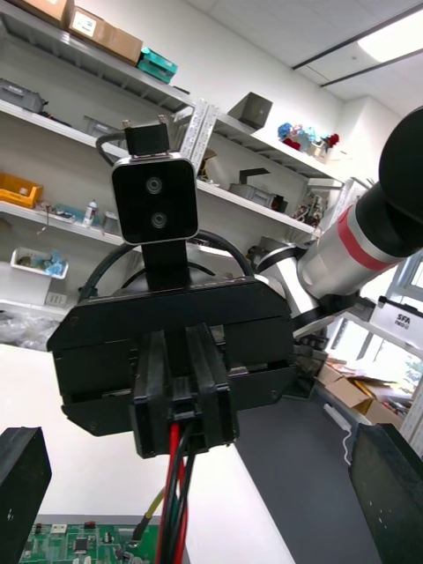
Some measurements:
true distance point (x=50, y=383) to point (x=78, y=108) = 2.48 metres.
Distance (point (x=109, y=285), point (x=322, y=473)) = 2.03 metres.
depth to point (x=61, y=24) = 1.98 metres.
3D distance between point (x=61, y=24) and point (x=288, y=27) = 1.76 metres.
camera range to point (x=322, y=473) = 2.07 metres.
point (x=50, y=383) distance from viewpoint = 0.75 metres.
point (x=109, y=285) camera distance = 2.84 metres.
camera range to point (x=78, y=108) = 2.60 metres.
